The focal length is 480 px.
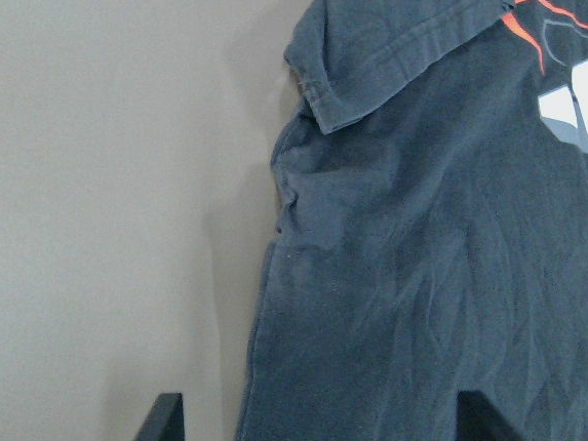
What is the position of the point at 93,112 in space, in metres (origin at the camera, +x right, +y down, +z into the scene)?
(-0.085, -0.046, 0.200)

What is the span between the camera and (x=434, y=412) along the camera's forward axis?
241mm

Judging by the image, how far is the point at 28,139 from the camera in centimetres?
18.6

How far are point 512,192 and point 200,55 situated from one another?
0.198 meters

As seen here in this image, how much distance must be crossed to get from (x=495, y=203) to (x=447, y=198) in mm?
36

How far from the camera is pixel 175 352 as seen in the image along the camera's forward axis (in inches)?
7.67

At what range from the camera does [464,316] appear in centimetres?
26.1

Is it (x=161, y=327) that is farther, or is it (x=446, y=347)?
(x=446, y=347)

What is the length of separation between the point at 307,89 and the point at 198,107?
53 millimetres

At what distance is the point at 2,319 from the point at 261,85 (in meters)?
0.155

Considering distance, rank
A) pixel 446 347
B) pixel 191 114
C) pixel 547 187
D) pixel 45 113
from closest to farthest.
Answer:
pixel 45 113
pixel 191 114
pixel 446 347
pixel 547 187

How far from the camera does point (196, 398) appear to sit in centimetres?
19.5

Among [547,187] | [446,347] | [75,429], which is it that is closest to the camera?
[75,429]

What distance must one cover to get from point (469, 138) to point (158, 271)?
0.631 ft

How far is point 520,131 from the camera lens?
30.2 cm

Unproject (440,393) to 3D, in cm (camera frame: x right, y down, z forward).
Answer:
(7.5, 8.8, 24.4)

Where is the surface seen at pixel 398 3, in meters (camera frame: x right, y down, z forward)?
(0.056, -0.117, 0.261)

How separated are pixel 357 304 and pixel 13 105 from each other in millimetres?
173

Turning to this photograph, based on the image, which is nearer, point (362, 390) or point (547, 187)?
point (362, 390)

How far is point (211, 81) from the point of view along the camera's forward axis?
0.753 feet

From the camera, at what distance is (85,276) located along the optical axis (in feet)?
0.608

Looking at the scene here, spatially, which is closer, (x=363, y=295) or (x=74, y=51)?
(x=74, y=51)

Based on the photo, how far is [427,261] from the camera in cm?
25.5
